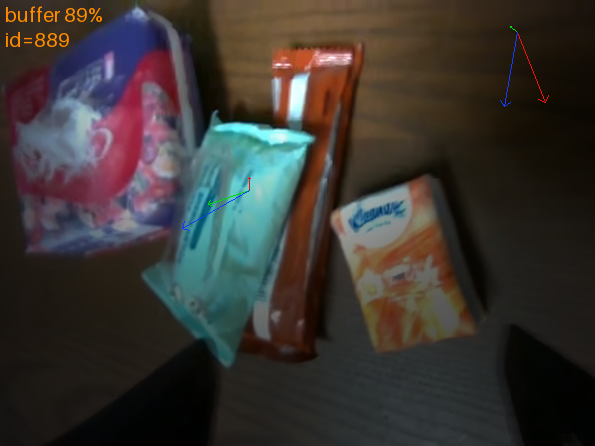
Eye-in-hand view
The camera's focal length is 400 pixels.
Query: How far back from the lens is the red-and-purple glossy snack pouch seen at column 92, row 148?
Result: I'd estimate 22 cm.
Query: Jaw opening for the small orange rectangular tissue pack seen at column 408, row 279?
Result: Maybe 5 cm.
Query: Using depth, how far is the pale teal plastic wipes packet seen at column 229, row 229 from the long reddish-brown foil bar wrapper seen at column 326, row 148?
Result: That's roughly 7 cm.
